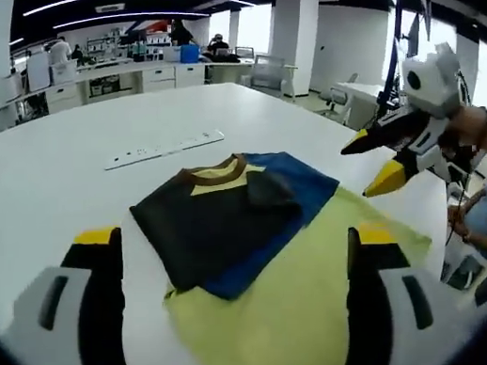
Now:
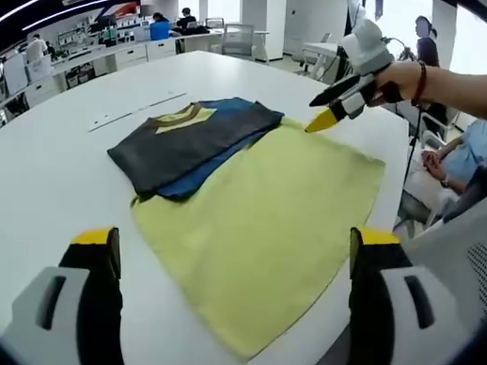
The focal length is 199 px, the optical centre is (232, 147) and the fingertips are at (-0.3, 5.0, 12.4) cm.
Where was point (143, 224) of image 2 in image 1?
[182, 325]
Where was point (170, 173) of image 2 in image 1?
[213, 262]
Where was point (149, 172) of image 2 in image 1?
[186, 256]
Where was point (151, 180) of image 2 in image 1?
[189, 268]
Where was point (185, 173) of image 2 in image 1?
[232, 263]
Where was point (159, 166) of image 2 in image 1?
[198, 248]
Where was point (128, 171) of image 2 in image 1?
[158, 247]
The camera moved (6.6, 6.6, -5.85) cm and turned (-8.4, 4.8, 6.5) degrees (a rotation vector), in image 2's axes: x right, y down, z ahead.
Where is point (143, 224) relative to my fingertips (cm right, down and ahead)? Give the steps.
In image 1: (182, 325)
Lens distortion: too large to triangulate
Depth by eye ≈ 21.2 cm
Right of the camera ≈ -10.9 cm
Down from the camera ≈ 9.4 cm
Offset = (right, down, depth) - fingertips = (-10.9, 9.4, 21.2) - (-0.3, 5.0, 12.4) = (-10.6, 4.4, 8.8) cm
If I closed now, would that point be between the fingertips? no
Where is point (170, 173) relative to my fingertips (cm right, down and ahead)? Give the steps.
In image 1: (213, 262)
Lens distortion: too large to triangulate
Depth by eye ≈ 27.9 cm
Right of the camera ≈ -9.1 cm
Down from the camera ≈ 3.9 cm
Offset = (right, down, depth) - fingertips = (-9.1, 3.9, 27.9) - (-0.3, 5.0, 12.4) = (-8.8, -1.1, 15.5) cm
If I closed now, would that point be between the fingertips? no
